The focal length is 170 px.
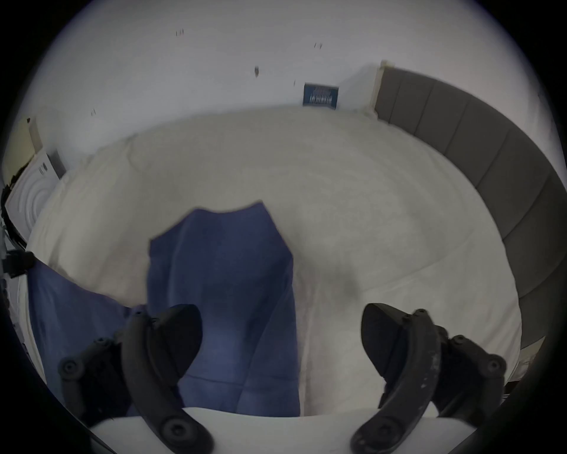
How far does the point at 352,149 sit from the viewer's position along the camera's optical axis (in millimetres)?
337

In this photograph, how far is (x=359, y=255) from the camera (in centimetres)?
17.9

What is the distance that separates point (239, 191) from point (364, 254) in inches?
7.40

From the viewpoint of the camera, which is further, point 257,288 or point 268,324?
point 257,288

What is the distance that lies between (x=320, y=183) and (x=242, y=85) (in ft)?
2.327

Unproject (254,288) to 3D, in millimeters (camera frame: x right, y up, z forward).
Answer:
(-28, -59, 154)

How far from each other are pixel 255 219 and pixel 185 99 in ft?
2.679

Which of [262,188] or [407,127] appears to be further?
[407,127]

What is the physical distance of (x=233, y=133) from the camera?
0.384 m

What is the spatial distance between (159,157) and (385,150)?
575 millimetres

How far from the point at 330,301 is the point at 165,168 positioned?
1.245ft

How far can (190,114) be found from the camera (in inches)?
24.28

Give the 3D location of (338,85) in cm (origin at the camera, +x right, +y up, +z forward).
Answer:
(27.4, 70.7, 61.2)

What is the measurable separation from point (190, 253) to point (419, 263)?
28.1 cm

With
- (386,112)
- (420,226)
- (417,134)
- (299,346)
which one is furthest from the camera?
(386,112)

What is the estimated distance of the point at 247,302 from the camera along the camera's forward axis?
0.474 ft

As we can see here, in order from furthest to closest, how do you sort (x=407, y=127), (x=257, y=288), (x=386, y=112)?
(x=386, y=112) → (x=407, y=127) → (x=257, y=288)

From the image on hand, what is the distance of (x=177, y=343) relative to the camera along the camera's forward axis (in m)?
0.056

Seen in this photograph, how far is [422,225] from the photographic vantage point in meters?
0.207

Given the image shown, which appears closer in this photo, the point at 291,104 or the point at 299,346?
the point at 299,346

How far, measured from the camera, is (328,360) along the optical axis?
11.5 cm

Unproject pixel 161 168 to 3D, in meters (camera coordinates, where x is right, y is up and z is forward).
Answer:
(-0.264, 0.127, 0.283)

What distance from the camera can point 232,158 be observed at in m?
0.295
